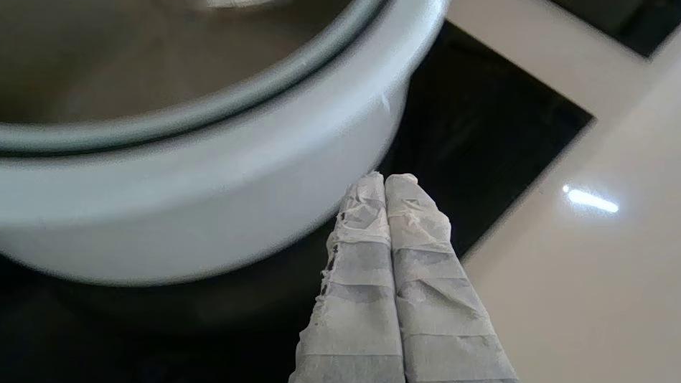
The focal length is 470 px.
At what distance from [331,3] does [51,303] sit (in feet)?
0.83

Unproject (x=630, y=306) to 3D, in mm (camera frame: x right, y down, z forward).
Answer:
(188, 75, 294)

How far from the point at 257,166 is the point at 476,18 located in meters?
0.31

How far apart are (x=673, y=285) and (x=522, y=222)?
0.11 metres

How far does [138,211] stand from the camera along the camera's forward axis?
0.574ft

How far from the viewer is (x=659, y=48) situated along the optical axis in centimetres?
40.8

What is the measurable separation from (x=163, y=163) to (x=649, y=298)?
306 mm

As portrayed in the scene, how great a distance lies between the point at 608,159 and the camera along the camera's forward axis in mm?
350

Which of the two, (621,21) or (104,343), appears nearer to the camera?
(104,343)

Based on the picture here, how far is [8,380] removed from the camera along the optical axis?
0.804 feet

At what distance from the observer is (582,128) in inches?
14.06

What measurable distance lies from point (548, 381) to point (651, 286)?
0.11 m

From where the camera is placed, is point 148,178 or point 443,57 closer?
point 148,178

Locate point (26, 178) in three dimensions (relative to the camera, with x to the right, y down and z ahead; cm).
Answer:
(-11.4, -0.5, 16.9)

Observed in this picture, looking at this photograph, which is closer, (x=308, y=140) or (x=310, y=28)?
(x=308, y=140)

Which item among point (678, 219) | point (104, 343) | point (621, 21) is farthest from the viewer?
point (621, 21)

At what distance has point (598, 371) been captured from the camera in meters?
0.27

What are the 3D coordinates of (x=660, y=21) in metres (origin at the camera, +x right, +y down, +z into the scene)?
(0.287, -0.152, 0.421)

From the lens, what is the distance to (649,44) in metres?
0.41

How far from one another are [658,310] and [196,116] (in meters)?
0.30

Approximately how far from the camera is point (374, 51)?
20.7 cm

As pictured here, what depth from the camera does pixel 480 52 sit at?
0.39m

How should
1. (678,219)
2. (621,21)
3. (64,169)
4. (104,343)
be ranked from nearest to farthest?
(64,169)
(104,343)
(678,219)
(621,21)
